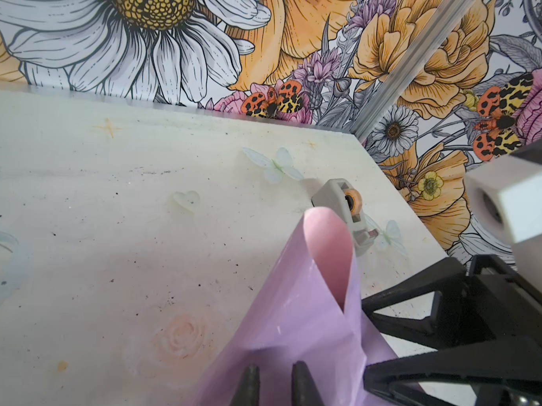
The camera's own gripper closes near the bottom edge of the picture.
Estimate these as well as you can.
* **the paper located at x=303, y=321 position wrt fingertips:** 0.5 in to the right, 0.3 in up, 0.8 in forward
